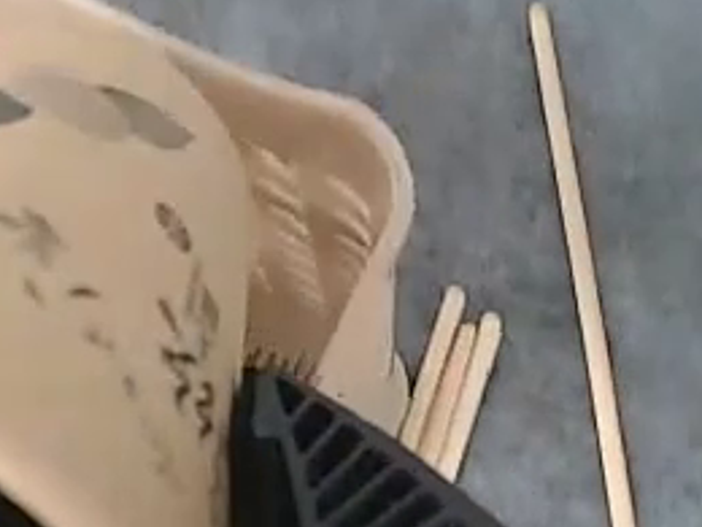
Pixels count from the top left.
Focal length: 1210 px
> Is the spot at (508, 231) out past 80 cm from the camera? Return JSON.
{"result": false}
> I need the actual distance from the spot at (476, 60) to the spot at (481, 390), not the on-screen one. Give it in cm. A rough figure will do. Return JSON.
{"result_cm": 10}
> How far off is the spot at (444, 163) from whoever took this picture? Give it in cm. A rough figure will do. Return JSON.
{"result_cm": 34}
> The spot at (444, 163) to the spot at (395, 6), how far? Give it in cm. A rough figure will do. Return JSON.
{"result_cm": 5}
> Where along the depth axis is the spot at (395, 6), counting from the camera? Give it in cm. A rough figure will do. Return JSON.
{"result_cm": 36}
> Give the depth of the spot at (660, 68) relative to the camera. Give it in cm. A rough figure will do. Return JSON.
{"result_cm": 35}
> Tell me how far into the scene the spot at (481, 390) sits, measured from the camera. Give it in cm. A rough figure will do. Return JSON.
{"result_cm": 32}
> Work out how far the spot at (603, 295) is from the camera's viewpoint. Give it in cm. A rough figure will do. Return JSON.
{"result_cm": 33}
